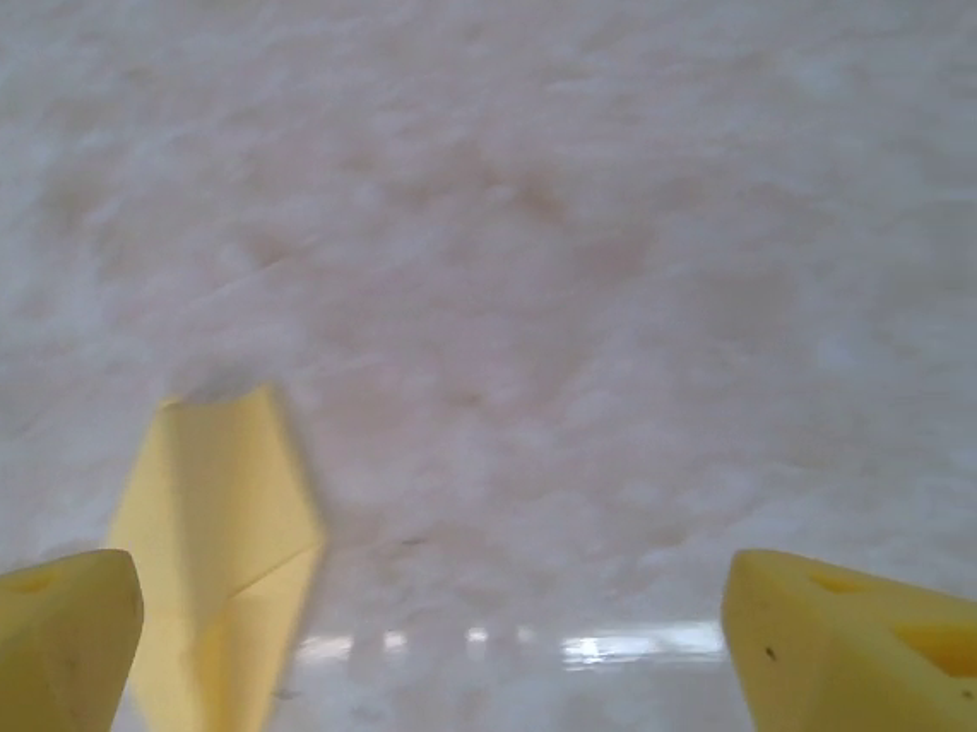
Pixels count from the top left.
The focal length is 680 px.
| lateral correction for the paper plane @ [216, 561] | Left |
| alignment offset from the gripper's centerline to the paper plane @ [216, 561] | Left: 100 mm; down: 164 mm |
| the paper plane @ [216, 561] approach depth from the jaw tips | 168 mm |
